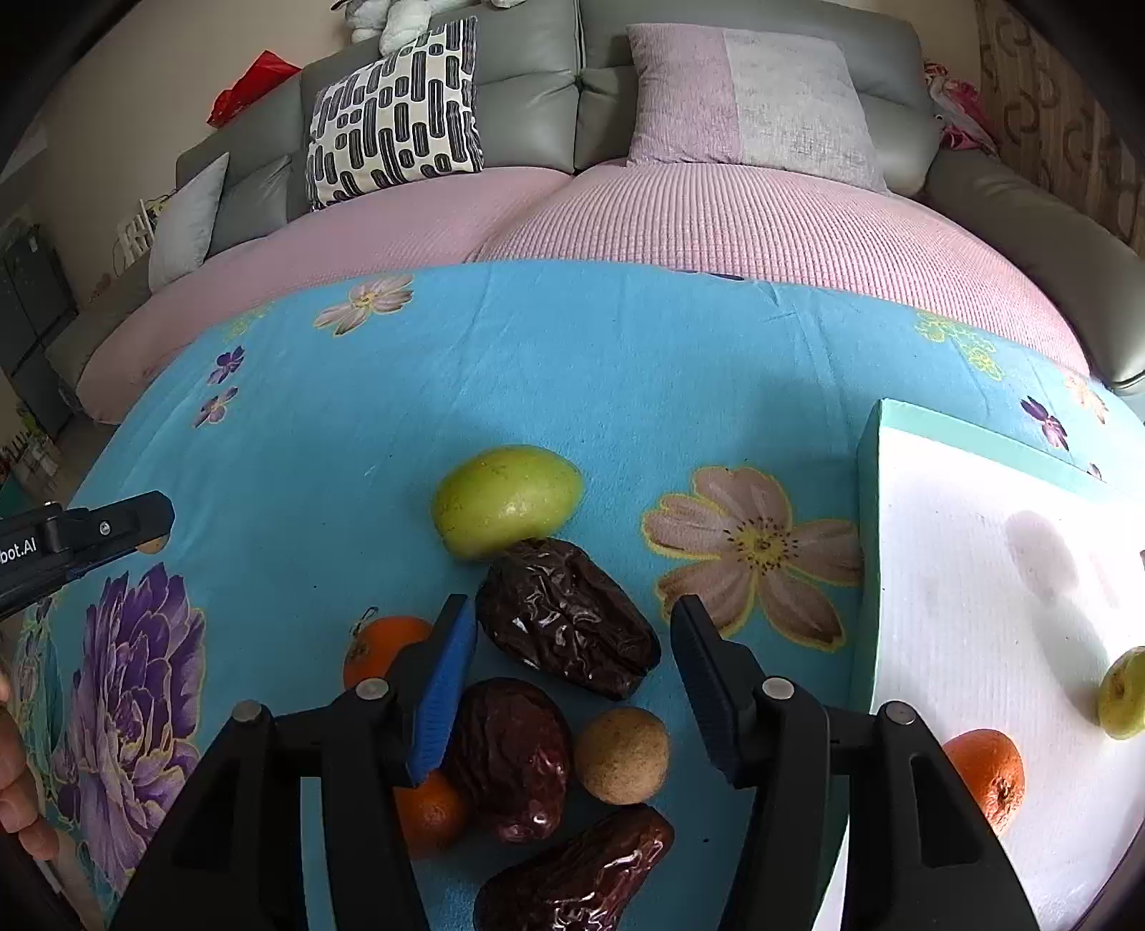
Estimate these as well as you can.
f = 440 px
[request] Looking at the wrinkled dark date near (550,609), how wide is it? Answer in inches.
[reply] 1.3 inches
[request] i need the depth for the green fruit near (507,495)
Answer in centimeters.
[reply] 13.3 centimeters
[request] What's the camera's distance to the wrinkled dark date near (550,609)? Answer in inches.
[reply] 4.5 inches
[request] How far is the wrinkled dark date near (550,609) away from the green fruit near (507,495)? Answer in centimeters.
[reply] 3.8 centimeters
